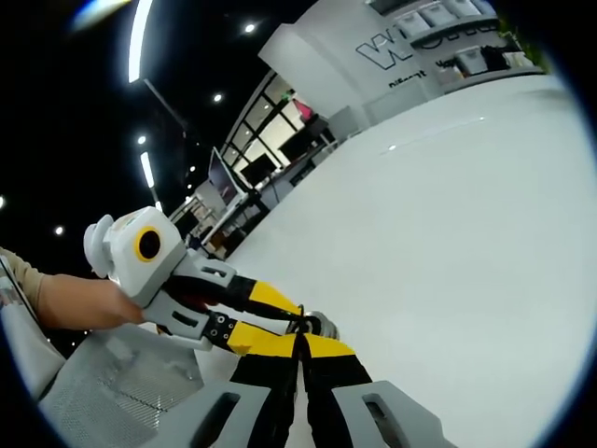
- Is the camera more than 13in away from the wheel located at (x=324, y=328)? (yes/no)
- No
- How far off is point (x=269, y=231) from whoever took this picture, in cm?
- 54.0cm
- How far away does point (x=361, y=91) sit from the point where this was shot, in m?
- 1.621m
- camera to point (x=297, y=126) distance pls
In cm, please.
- 303.5cm
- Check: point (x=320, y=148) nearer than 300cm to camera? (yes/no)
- Yes
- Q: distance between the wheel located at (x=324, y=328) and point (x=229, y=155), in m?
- 4.799m
